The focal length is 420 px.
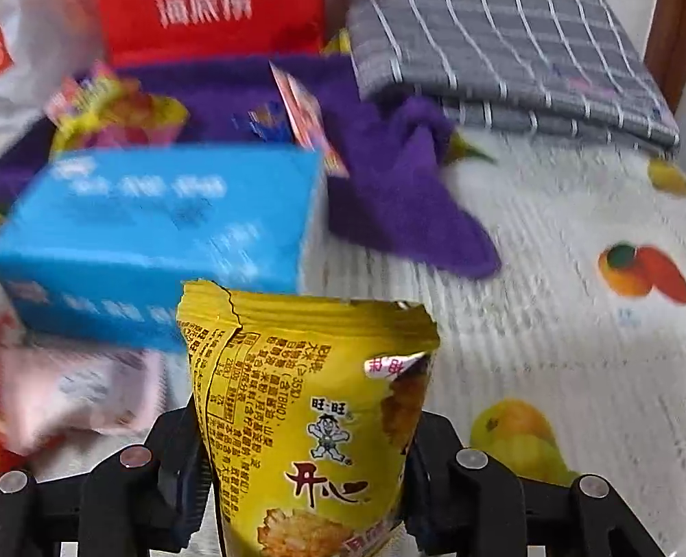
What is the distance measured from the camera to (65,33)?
0.320m

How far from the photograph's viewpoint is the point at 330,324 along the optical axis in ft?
0.254

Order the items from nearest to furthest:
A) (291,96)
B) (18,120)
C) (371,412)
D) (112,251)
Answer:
1. (371,412)
2. (112,251)
3. (291,96)
4. (18,120)

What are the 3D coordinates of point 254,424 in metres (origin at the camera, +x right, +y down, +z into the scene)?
(-0.016, 0.026, 0.072)

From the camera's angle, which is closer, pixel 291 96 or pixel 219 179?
pixel 219 179

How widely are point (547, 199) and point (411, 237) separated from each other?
0.124 meters

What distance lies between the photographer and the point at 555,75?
1.058 ft

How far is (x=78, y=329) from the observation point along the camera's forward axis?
0.176 m

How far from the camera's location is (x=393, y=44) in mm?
311

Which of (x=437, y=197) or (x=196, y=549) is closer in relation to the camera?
(x=196, y=549)

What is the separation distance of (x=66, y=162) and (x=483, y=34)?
0.382 metres

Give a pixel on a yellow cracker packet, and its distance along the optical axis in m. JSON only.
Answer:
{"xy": [317, 448], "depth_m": 0.070}

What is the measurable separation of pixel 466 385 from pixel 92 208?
18.0 centimetres

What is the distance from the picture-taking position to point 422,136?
9.89 inches

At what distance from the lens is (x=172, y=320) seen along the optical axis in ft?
0.533

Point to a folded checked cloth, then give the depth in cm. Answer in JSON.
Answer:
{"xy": [509, 43], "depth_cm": 35.2}

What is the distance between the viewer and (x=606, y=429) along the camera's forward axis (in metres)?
0.156

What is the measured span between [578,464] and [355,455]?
0.132 m

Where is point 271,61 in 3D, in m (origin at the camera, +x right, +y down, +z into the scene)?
(-0.063, -0.202, 0.354)
